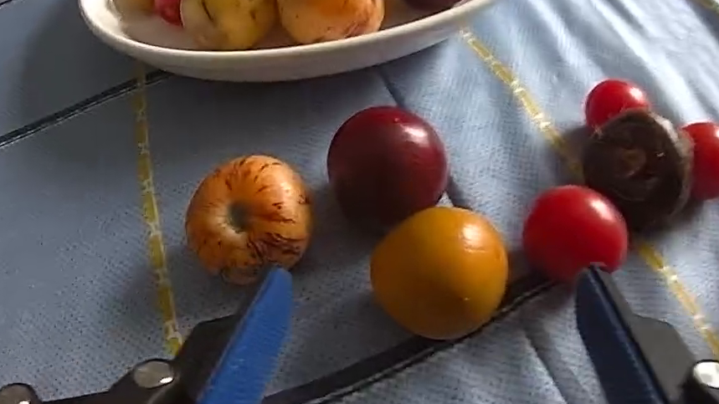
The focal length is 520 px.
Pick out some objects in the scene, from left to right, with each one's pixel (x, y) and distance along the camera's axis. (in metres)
- orange fruit: [441, 273], 0.129 m
- red tomato: [568, 228], 0.144 m
- red tomato: [609, 98], 0.189 m

